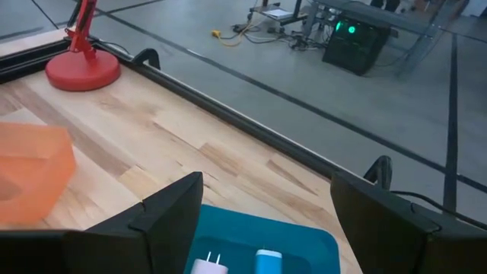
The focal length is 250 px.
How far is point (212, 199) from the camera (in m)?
0.390
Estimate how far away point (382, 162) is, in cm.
44.1
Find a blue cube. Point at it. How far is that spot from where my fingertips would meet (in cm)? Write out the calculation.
Where the fingertips would meet: pixel (269, 180), depth: about 10.9 cm
Blue cube: pixel (268, 261), depth: about 29.7 cm
Ahead = object depth - fingertip depth = 29.7 - 10.9 = 18.8 cm
Right of the fingertips: about 1.7 cm
Down from the fingertips: about 13.0 cm
Distance = sqrt(ahead^2 + right^2 + down^2) = sqrt(18.8^2 + 1.7^2 + 13.0^2) = 22.9 cm
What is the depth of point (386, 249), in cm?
7.2
